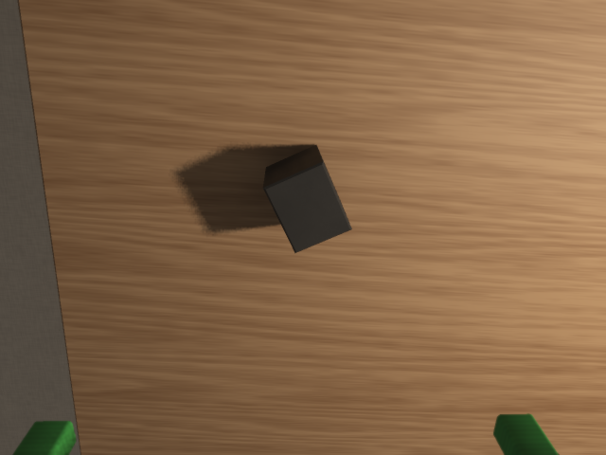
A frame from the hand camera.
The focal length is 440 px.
Q: Quick one: depth of the spot at pixel 202,76?
A: 30.8 cm B: 49.6 cm
A: A
Q: Which has the lower depth value, the spot at pixel 593,136 or the block at 305,199?
A: the spot at pixel 593,136 B: the block at 305,199
A: B
Q: Depth reading at the spot at pixel 503,258?
A: 37.0 cm B: 18.3 cm
A: A
Q: Now find how far the block at 305,199 is from the spot at pixel 387,97.
A: 18.4 cm B: 5.8 cm C: 10.4 cm
A: C
Q: What is the depth value of the spot at pixel 387,97?
A: 106.4 cm B: 31.8 cm C: 58.2 cm
A: B
Q: Work out whether the spot at pixel 255,261 or the spot at pixel 160,441 is the more distant one.
A: the spot at pixel 255,261 B: the spot at pixel 160,441
A: B
